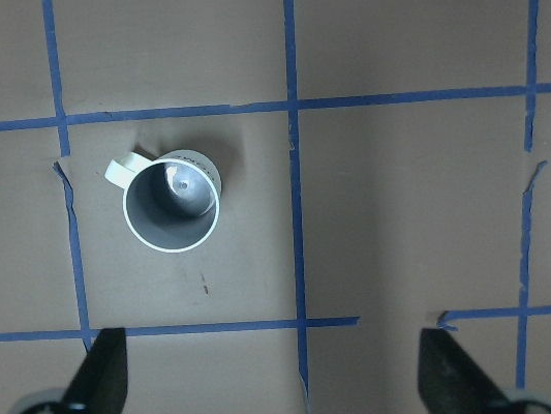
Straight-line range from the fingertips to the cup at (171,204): 0.361 m.
